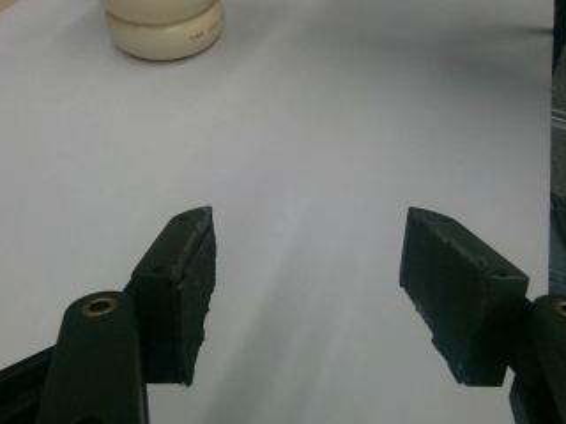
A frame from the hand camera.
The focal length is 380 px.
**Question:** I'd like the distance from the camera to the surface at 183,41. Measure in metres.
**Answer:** about 0.304 m

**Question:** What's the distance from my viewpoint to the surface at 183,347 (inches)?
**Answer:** about 2.8 in

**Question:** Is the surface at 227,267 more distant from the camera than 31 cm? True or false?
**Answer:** false

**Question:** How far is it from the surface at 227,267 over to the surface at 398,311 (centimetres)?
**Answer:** about 9.6 cm

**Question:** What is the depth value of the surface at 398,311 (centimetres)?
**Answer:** about 20.5 cm

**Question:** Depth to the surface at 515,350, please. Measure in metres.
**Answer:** about 0.071 m

